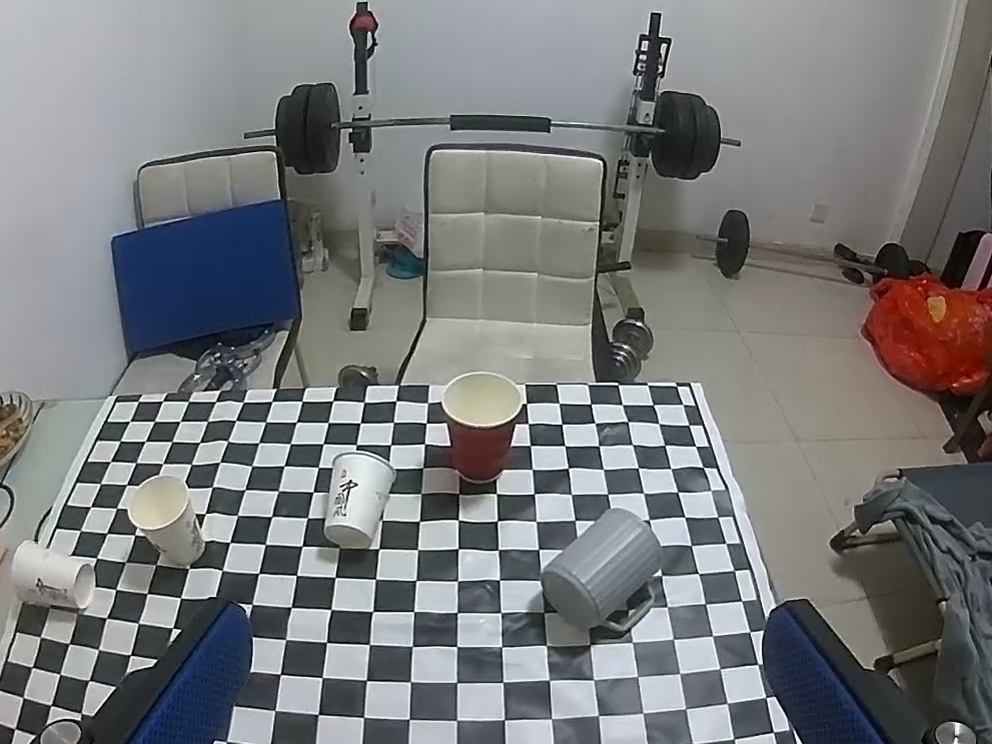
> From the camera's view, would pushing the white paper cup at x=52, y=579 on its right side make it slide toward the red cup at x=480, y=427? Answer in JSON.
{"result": "no"}
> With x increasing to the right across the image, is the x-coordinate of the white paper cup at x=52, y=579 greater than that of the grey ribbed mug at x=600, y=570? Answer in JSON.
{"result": "no"}
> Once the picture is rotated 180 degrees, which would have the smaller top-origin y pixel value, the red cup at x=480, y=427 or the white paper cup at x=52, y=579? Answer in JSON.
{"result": "the white paper cup"}
